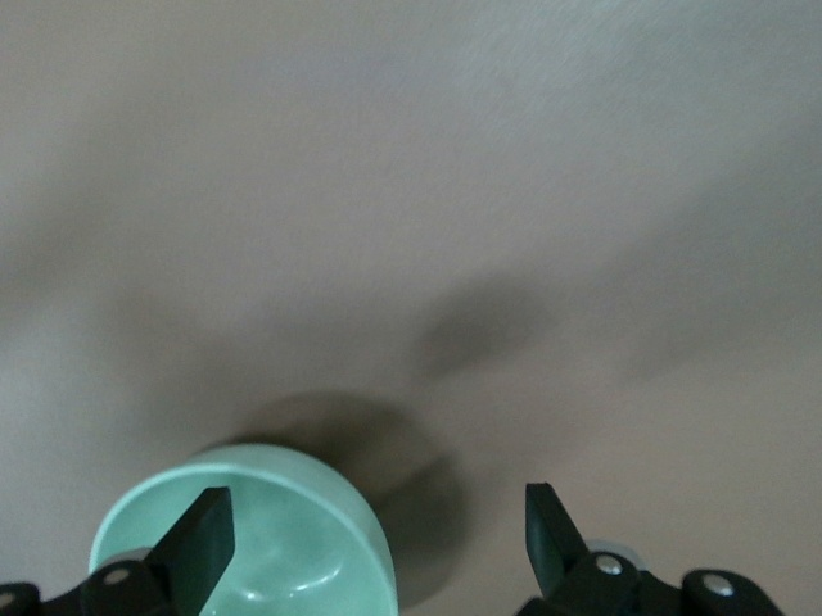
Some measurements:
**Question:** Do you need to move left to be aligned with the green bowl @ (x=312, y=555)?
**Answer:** Yes.

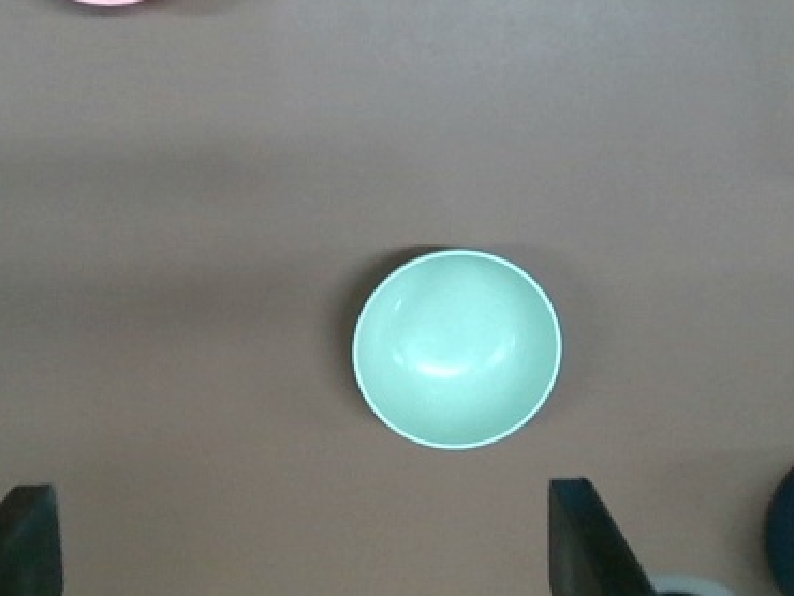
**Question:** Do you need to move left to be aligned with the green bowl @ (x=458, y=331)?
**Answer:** No.

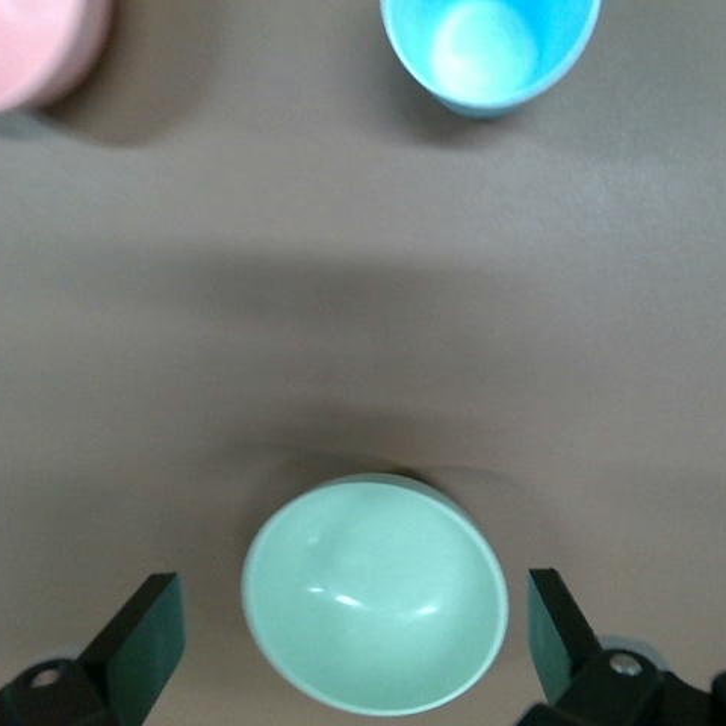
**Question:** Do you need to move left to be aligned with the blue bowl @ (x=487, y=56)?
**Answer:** No.

